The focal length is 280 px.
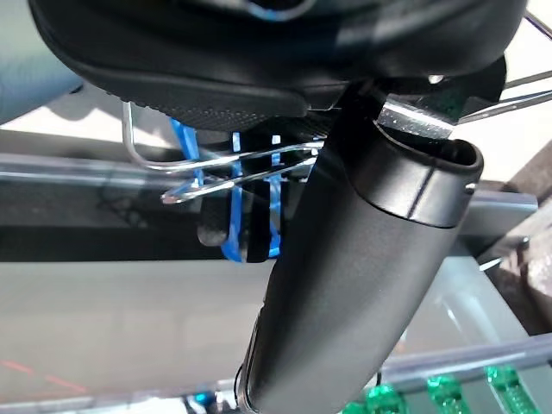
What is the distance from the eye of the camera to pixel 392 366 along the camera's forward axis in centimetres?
49.2

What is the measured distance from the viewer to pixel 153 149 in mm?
662

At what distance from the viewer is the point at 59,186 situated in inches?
22.43

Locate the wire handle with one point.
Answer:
[216,159]

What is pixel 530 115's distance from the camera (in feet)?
2.504

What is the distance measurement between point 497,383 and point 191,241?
77.5 centimetres

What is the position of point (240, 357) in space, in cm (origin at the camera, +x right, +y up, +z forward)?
(-10.9, -38.1, 70.6)

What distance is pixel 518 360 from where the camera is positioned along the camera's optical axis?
22.35 inches

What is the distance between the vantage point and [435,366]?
1.691ft

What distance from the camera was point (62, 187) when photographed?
1.878ft

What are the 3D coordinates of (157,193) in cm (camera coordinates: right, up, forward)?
(-28.0, 2.7, 62.4)

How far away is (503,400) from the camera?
0.575 metres
